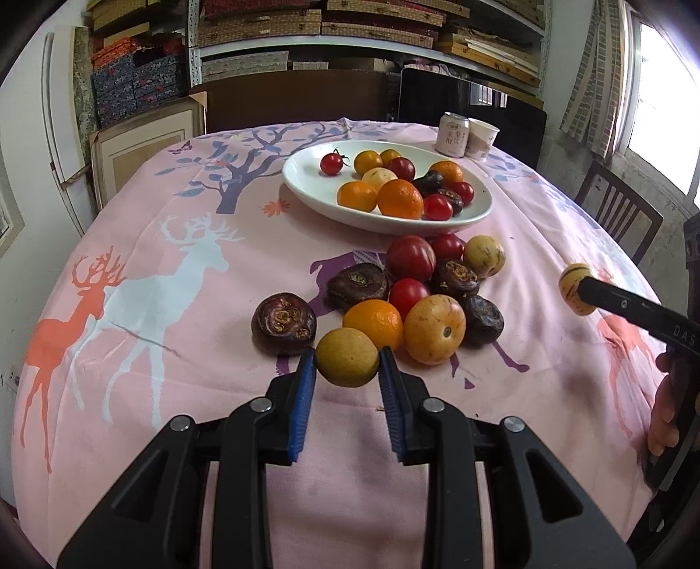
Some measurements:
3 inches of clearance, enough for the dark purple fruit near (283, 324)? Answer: Yes.
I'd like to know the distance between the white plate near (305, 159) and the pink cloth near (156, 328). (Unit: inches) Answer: 11 inches.
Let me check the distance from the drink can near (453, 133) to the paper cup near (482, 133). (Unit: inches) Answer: 3 inches.
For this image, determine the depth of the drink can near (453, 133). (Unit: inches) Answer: 17 inches.
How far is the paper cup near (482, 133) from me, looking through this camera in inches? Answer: 17 inches.
